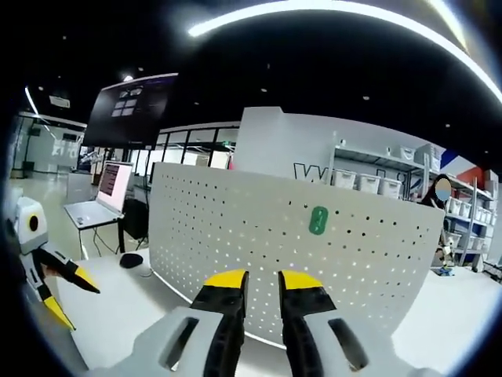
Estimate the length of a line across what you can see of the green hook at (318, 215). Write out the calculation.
Real span: about 4.6 cm
Opposite edges: (315, 234), (321, 205)
Apparent span = sqrt((321 - 315)^2 + (234 - 205)^2) = 30 px
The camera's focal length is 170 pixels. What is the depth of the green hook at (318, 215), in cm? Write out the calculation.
Depth = focal length * real span / apparent span = 170 * 4.6 / 30 = 26.1 cm
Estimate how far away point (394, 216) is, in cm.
19.6
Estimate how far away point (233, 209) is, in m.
0.309
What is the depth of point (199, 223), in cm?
34.3
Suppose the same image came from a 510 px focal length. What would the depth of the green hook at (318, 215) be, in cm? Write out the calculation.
Depth = focal length * real span / apparent span = 510 * 4.6 / 30 = 78.2 cm
